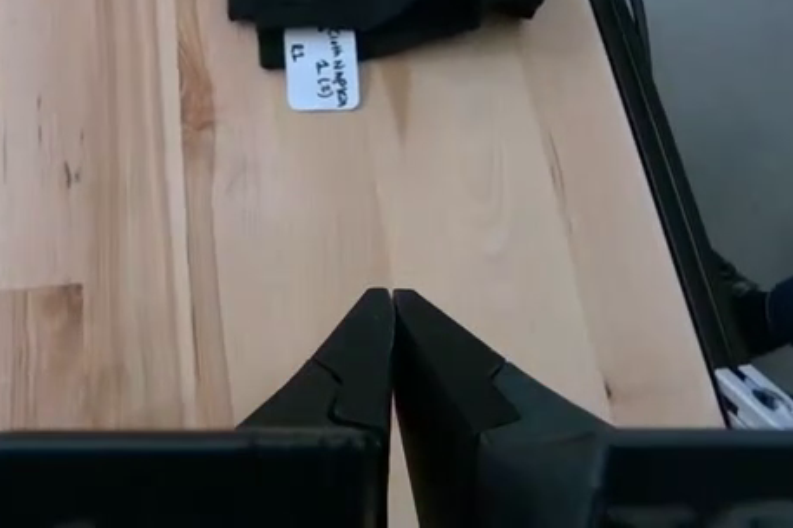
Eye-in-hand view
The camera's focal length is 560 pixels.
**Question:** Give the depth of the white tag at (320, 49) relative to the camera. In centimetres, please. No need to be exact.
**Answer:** 28 centimetres.

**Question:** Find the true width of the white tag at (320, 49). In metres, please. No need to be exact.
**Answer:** 0.04 metres.

